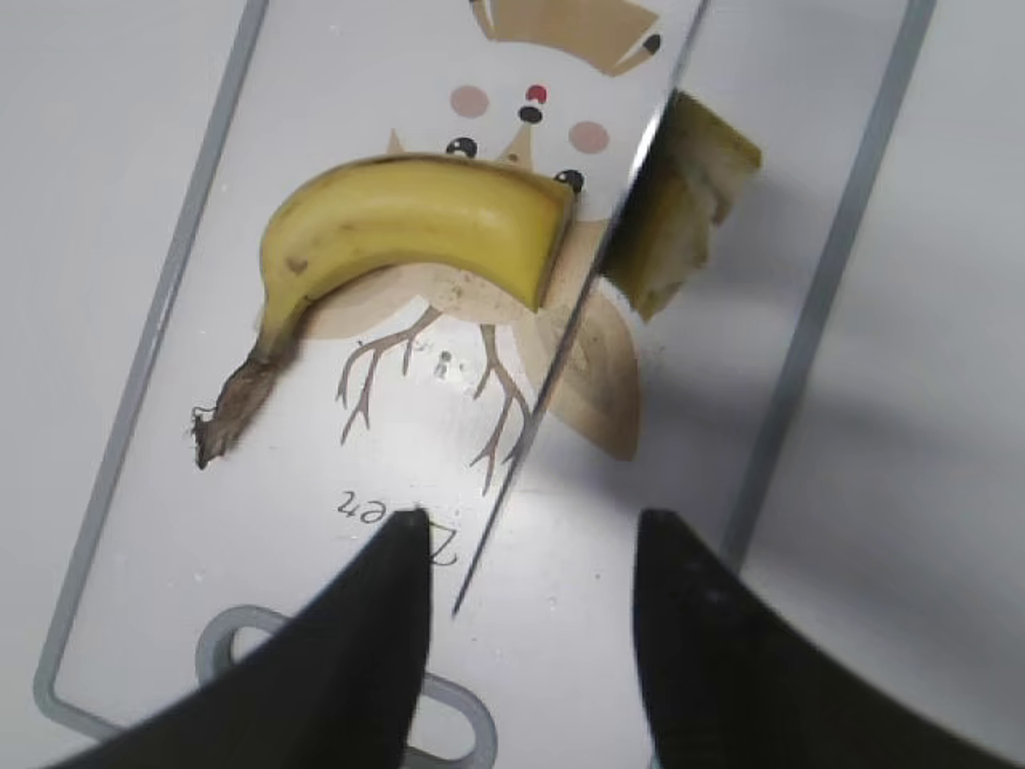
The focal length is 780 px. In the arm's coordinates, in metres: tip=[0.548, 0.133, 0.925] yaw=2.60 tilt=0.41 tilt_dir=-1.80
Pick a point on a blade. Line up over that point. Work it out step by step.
Blade: at (564, 348)
Going straight down, the gripper lands at: (582, 469)
Error right in the picture ≈ -0.007 m
Error up in the picture ≈ 0.040 m
Picture right, in the arm's axes = (cos(yaw), sin(yaw)) = (cos(2.60), sin(2.60)) = (-0.857, 0.516)
Picture up, in the arm's axes = (-sin(yaw), cos(yaw)) = (-0.516, -0.857)
Move = error right · picture right + error up · picture up = -0.007 · (-0.857, 0.516) + 0.040 · (-0.516, -0.857) = (-0.015, -0.038) m
New position = tip + move = (0.548, 0.133) + (-0.015, -0.038) = (0.533, 0.095) m
Distance to move = √((-0.015)² + (-0.038)²) = 0.041 m
Lined up before moving (within 0.02 m)? 0.041 ≥ 0.02, so no
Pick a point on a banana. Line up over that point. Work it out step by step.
Banana: at (492, 220)
Going straight down, the gripper lands at: (582, 469)
Error right in the picture ≈ -0.027 m
Error up in the picture ≈ 0.077 m
Picture right, in the arm's axes = (cos(yaw), sin(yaw)) = (cos(2.60), sin(2.60)) = (-0.857, 0.516)
Picture up, in the arm's axes = (-sin(yaw), cos(yaw)) = (-0.516, -0.857)
Move = error right · picture right + error up · picture up = -0.027 · (-0.857, 0.516) + 0.077 · (-0.516, -0.857) = (-0.017, -0.080) m
New position = tip + move = (0.548, 0.133) + (-0.017, -0.080) = (0.531, 0.053) m
Distance to move = √((-0.017)² + (-0.080)²) = 0.082 m
Lined up before moving (within 0.02 m)? 0.082 ≥ 0.02, so no
